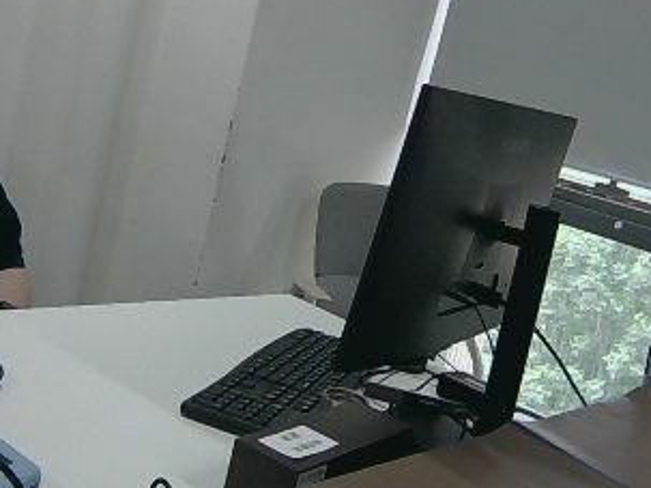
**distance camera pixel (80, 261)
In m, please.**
Looks like 2.609m.

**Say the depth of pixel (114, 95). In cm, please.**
253.8cm, roughly.

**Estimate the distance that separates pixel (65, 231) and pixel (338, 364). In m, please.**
Somewhere around 1.745m.

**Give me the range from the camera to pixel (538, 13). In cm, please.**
I'd say 281.1cm.

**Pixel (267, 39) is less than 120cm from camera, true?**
No

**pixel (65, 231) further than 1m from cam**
Yes

